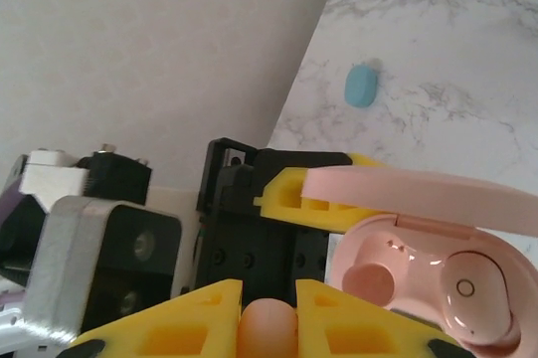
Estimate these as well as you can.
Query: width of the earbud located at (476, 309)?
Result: about 1.6 cm
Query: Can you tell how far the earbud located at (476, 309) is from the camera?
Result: about 9.3 cm
